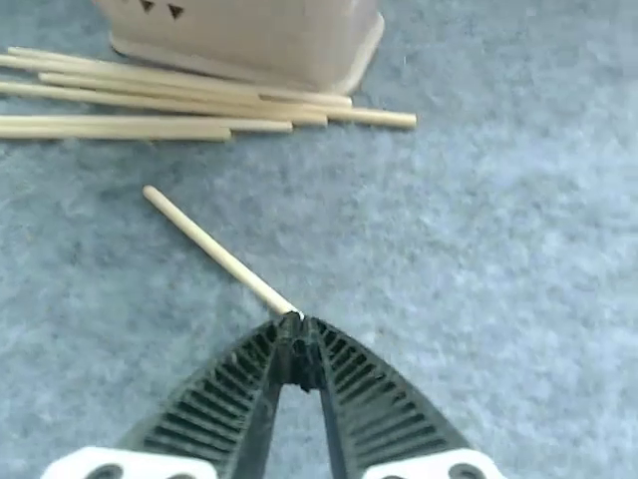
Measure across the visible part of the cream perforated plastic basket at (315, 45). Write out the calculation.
Real size ≈ 14.0 cm
Opposite edges: (113, 46), (376, 46)
Size in pixels = 376 - 113 = 263 px
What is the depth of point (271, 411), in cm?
10.2
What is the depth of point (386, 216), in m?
0.188
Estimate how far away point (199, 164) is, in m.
0.206
